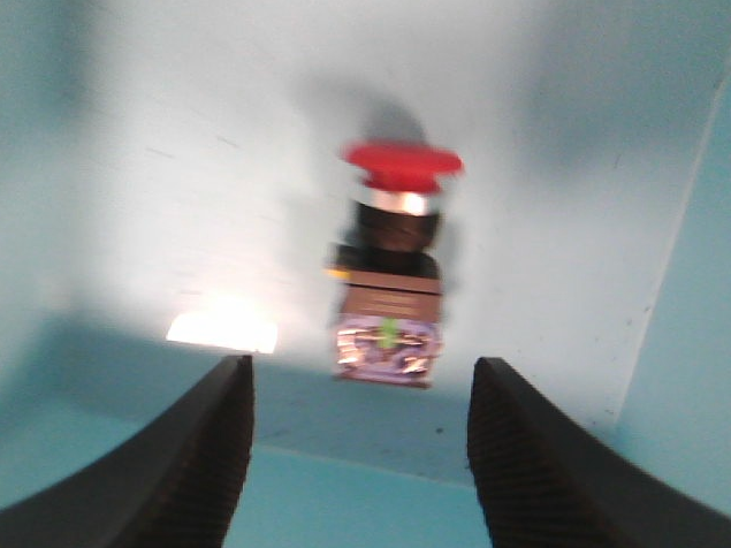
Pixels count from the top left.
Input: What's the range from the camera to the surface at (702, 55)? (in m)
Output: 0.20 m.
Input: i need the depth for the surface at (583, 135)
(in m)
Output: 0.21 m.
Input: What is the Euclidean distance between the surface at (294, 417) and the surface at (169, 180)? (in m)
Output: 0.11 m.
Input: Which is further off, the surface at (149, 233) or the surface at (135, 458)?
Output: The surface at (149, 233).
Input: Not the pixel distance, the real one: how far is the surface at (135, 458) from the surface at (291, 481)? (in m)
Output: 0.15 m.
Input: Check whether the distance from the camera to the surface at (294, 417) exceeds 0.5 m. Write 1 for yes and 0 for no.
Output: 0
